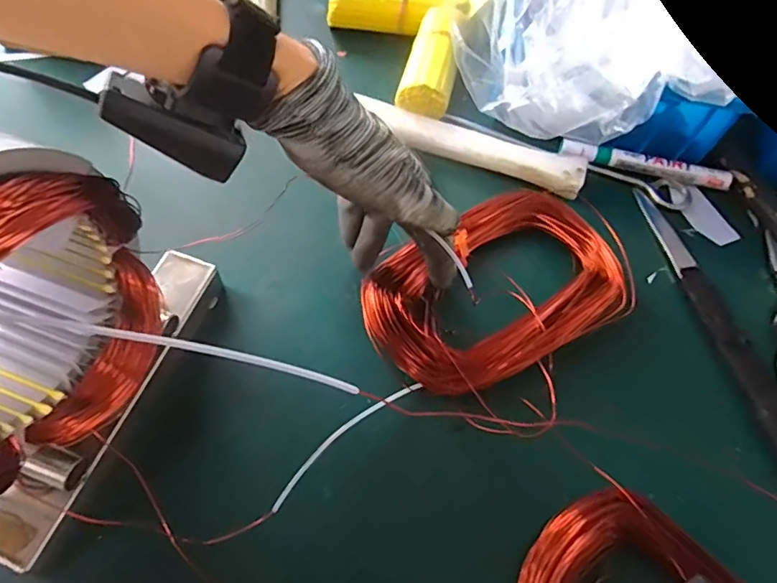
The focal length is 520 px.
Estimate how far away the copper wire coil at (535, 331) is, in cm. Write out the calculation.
Edges: (379, 355), (600, 235)
Actual size parallel to the image plane ≈ 17.5 cm
Size in the image = √((600 − 379)² + (355 − 235)²) = 251 px
Distance from the camera = focal length × actual size ÷ size in the image = 520 × 17.5 ÷ 251 = 36.3 cm
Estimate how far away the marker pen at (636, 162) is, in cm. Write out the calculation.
Edges: (561, 147), (732, 183)
Actual size parallel to the image plane ≈ 15.0 cm
Size in the image = √((732 − 561)² + (183 − 147)²) = 175 px
Distance from the camera = focal length × actual size ÷ size in the image = 520 × 15.0 ÷ 175 = 44.6 cm
